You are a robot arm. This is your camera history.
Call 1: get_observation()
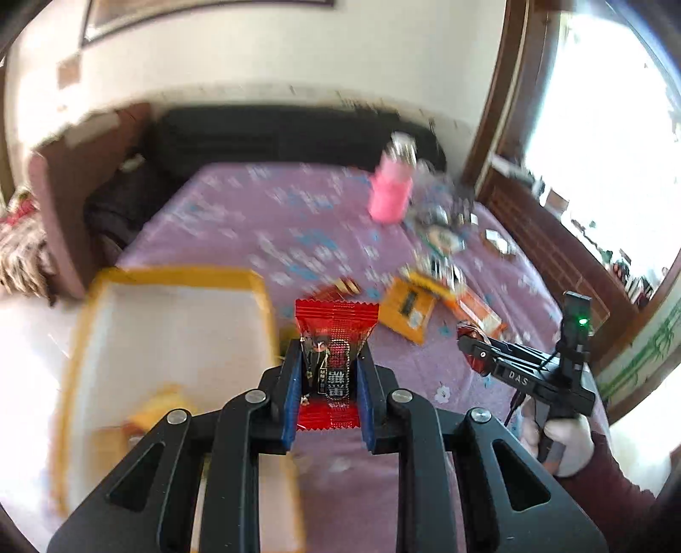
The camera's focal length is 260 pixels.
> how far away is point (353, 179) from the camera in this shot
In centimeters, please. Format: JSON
{"estimate_cm": 67.5}
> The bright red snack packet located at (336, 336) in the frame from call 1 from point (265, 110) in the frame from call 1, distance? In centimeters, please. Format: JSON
{"estimate_cm": 155.7}
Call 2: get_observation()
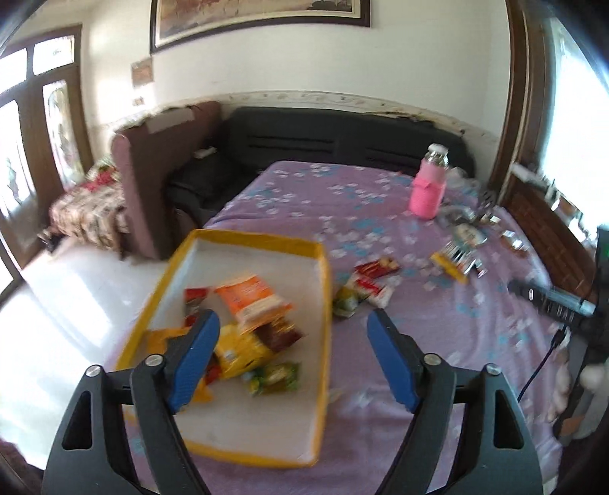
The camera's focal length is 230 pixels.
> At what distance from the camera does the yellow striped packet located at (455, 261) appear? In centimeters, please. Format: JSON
{"estimate_cm": 35.1}
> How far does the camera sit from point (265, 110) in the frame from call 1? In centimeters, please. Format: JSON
{"estimate_cm": 125.0}
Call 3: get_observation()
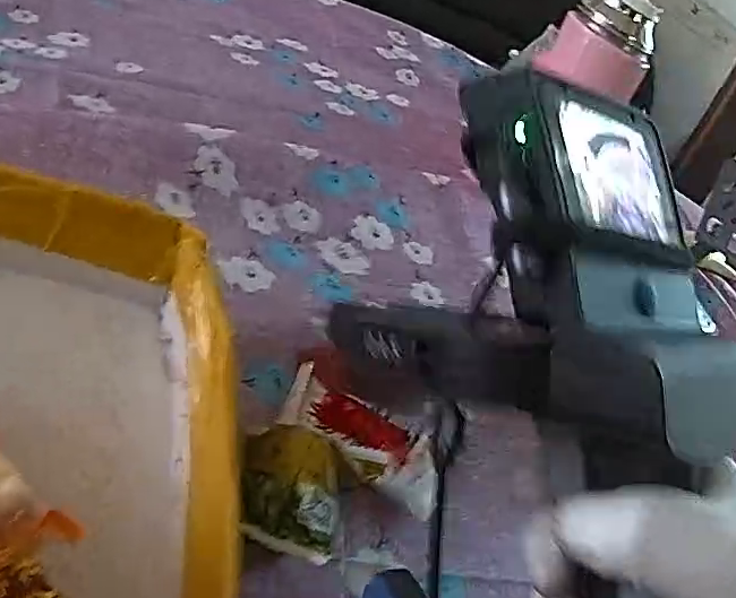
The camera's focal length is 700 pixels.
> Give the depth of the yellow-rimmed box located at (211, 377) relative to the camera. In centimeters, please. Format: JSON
{"estimate_cm": 21.4}
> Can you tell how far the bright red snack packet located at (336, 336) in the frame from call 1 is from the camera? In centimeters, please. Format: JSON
{"estimate_cm": 10.2}
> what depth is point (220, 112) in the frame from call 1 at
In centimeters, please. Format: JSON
{"estimate_cm": 120.1}
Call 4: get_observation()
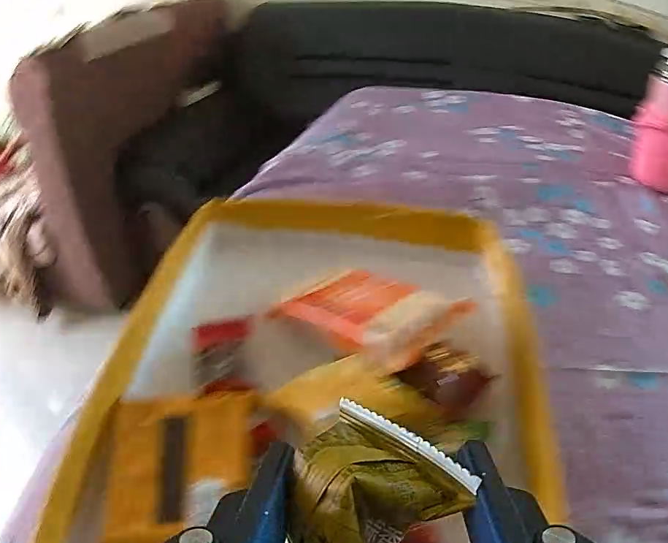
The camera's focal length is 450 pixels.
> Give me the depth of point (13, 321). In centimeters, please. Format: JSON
{"estimate_cm": 147.8}
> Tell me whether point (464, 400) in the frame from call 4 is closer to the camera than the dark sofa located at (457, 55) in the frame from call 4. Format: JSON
{"estimate": true}
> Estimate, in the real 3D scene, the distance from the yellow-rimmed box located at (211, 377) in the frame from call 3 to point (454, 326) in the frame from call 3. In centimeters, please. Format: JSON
{"estimate_cm": 7.8}
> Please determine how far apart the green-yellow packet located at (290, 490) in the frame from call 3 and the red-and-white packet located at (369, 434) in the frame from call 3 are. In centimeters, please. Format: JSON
{"estimate_cm": 6.3}
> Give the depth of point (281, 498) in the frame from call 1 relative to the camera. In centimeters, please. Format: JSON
{"estimate_cm": 16.9}
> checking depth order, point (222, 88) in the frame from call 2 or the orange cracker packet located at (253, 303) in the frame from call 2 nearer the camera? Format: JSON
{"estimate": "orange cracker packet located at (253, 303) in the frame from call 2"}
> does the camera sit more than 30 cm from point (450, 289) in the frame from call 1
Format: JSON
{"estimate": true}
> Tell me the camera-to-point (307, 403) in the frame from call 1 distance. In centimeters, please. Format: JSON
{"estimate_cm": 9.8}
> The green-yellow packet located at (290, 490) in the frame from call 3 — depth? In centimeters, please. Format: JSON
{"estimate_cm": 20.8}
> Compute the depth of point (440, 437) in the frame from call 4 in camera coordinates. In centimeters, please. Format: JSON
{"estimate_cm": 19.9}
